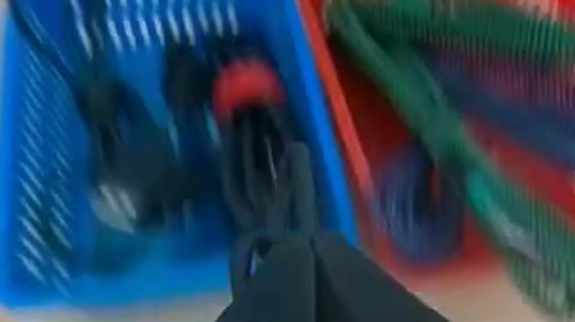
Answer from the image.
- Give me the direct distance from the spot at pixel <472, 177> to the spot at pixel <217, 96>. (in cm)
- About 10.2 centimeters, straight-line.
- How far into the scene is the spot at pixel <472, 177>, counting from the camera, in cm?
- The spot at pixel <472, 177> sits about 18.6 centimeters away.
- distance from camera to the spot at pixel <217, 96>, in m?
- That's 0.238 meters.
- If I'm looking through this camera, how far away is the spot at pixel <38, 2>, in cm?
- The camera is 23.6 centimeters from the spot at pixel <38, 2>.
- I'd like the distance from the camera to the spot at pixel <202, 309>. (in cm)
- It's about 23.3 centimeters away.
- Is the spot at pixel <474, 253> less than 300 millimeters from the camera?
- yes
